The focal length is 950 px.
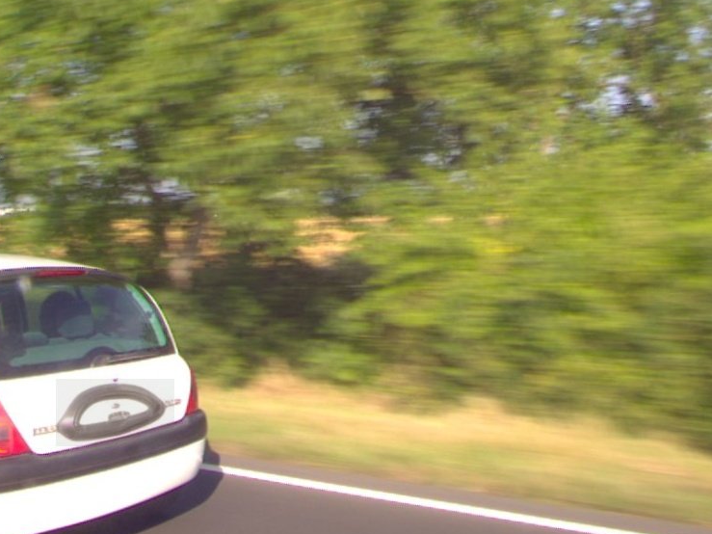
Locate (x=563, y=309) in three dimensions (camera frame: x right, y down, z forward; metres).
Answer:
(1.96, 0.39, 9.12)

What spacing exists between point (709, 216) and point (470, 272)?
2370mm

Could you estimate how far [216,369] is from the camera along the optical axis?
13.2 ft

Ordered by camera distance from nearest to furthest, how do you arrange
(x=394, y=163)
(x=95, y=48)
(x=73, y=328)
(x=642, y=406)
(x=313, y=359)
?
(x=73, y=328) < (x=642, y=406) < (x=95, y=48) < (x=313, y=359) < (x=394, y=163)

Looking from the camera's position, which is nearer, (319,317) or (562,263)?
(562,263)

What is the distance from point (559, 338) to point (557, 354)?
688mm

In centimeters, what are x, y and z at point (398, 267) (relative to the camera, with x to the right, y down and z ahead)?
(46, 0, 1038)

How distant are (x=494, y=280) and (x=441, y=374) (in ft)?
3.48

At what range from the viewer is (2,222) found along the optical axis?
12.5m

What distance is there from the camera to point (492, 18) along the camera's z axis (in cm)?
1076

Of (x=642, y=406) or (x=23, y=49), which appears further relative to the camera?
(x=23, y=49)

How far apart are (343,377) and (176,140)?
13.5ft

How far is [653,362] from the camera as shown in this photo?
820 cm

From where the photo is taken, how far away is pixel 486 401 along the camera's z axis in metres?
8.69

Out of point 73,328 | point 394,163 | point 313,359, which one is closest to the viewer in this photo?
point 73,328

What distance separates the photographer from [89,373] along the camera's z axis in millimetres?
3547

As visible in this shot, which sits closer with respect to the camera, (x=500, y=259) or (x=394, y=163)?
(x=500, y=259)

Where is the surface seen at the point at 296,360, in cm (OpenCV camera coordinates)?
(-77, 113, 1206)

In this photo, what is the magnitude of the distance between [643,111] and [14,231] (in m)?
19.5

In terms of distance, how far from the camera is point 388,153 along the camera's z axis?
41.4 ft

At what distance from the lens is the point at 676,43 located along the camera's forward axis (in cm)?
2260

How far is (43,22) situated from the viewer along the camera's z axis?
9806mm

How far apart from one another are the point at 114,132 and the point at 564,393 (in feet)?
16.3
